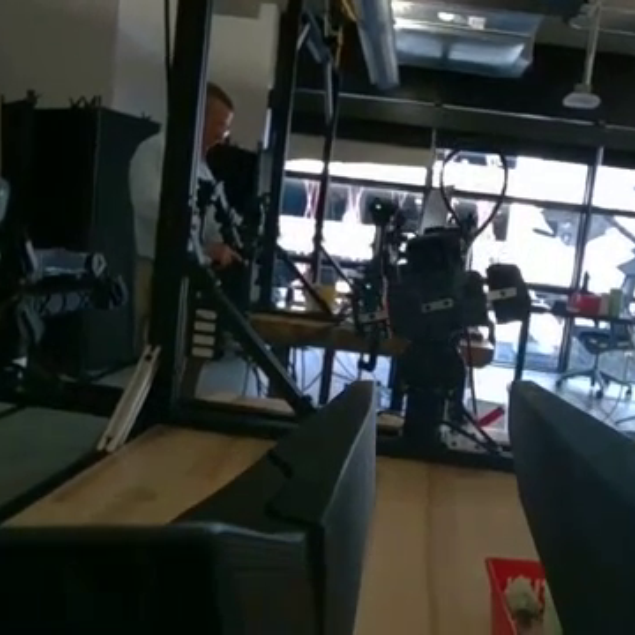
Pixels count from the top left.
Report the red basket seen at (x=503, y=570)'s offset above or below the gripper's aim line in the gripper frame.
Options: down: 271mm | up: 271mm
down: 271mm
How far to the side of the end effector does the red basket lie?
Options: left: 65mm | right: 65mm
right: 65mm
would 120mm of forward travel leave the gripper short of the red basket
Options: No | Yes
Yes
